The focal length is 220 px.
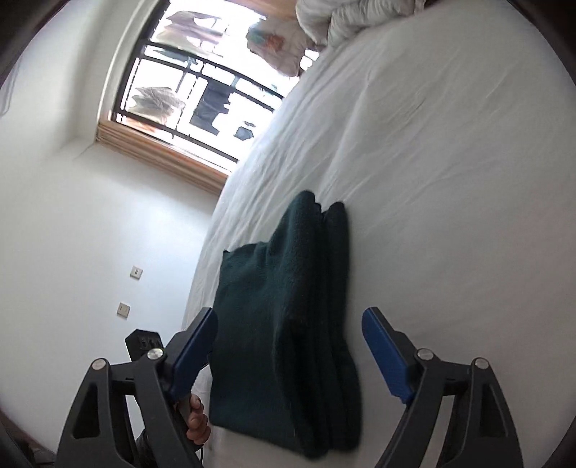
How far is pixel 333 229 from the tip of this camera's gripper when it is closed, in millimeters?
117

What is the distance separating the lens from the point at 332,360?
0.15 m

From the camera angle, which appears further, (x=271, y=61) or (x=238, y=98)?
(x=238, y=98)

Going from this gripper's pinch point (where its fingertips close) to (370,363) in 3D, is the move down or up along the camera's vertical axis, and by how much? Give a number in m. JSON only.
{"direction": "down", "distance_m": 0.048}

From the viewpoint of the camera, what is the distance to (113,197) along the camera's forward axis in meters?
1.63

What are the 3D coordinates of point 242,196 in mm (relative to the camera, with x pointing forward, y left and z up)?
(777, 166, 189)

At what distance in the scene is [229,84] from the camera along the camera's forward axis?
194.9 cm

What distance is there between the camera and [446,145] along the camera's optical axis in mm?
141

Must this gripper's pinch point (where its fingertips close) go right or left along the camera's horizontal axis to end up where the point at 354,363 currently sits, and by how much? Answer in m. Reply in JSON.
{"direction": "right", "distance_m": 0.051}

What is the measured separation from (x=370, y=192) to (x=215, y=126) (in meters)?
2.78

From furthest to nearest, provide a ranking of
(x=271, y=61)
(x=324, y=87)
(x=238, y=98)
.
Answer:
(x=238, y=98), (x=271, y=61), (x=324, y=87)

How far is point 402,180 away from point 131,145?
2.85 meters

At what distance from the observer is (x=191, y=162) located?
223.2 cm

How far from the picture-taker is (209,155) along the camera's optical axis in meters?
2.47

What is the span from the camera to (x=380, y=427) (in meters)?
0.10

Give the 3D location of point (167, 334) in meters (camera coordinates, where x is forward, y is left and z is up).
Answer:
(1.348, 0.872, -0.618)

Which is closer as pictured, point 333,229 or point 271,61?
point 333,229

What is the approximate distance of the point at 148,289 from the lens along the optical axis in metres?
1.45

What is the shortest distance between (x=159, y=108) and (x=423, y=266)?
3146 mm

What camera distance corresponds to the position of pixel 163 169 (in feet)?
7.22

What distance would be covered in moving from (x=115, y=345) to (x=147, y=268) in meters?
0.69

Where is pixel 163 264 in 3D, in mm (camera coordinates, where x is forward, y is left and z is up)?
(1654, 1040, -129)

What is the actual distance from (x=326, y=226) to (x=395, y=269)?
93 mm

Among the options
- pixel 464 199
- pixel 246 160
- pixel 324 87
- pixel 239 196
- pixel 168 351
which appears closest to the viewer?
pixel 168 351

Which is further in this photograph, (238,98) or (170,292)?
(238,98)

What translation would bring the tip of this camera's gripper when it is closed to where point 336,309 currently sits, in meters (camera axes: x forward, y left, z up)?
(0.055, -0.041, -0.016)

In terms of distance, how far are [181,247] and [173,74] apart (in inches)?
83.04
